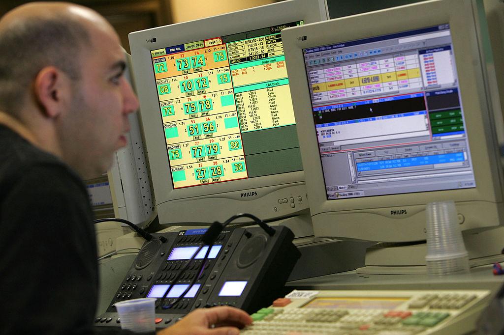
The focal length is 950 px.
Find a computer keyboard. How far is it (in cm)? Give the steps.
Location: (370, 312)
Edge pixels: (253, 318), (485, 304)
Size in the image = √((485 - 253)² + (318 - 304)²) = 232 px
Physical size ≈ 36.3 cm
Distance = focal length × physical size / size in the image = 950 × 36.3 / 232 = 148.6 cm
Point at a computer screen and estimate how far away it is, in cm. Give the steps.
Location: (390, 114)
Edge pixels: (362, 40), (417, 191)
Size in the image = √((417 - 362)² + (191 - 40)²) = 161 px
Physical size ≈ 29.7 cm
Distance = focal length × physical size / size in the image = 950 × 29.7 / 161 = 175.2 cm
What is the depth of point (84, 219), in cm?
131.1
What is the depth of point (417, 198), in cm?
175.2
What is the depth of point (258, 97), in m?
2.004
